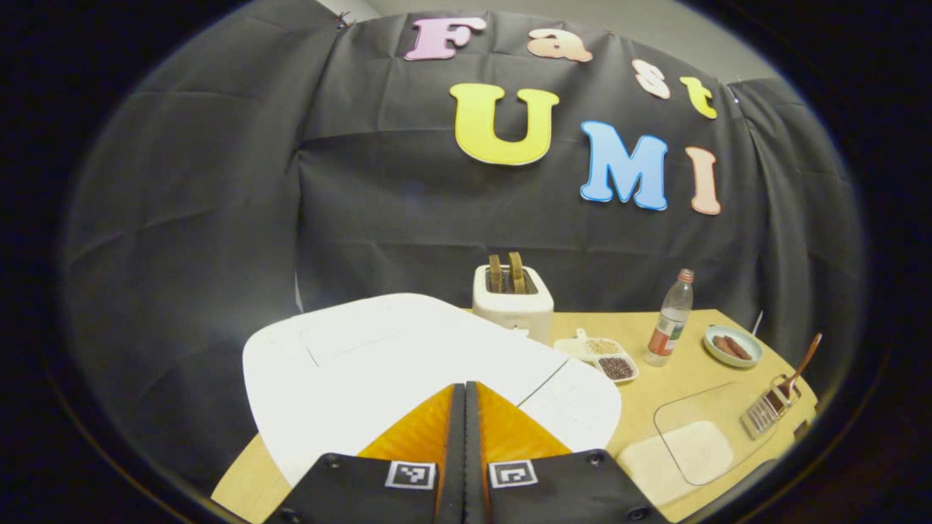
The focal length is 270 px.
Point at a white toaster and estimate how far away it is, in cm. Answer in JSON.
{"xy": [513, 298], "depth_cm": 43.5}
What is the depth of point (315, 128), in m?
0.707
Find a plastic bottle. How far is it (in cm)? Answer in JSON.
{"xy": [671, 316], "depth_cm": 41.2}
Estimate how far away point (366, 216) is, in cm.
77.0
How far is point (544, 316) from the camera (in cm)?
41.1
